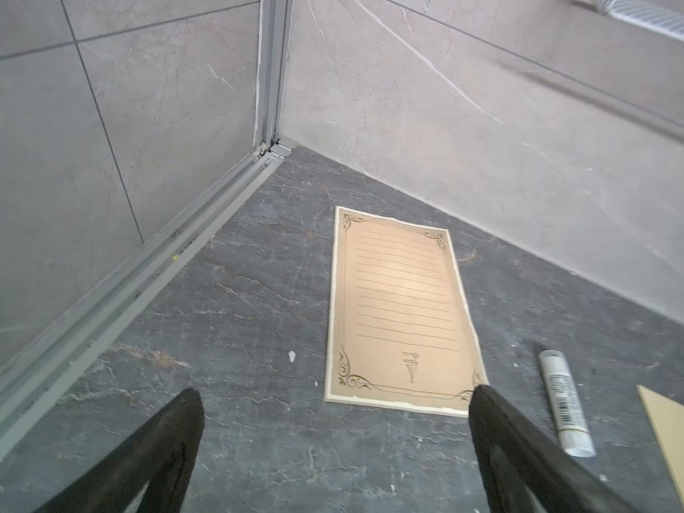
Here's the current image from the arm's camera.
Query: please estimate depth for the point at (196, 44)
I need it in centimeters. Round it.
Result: 32
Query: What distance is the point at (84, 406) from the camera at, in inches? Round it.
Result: 9
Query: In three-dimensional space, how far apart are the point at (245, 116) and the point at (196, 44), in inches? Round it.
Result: 6
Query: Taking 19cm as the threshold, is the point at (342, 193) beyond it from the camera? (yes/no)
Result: Yes.
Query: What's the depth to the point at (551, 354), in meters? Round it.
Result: 0.35
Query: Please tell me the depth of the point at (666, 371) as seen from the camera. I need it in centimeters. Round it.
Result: 42
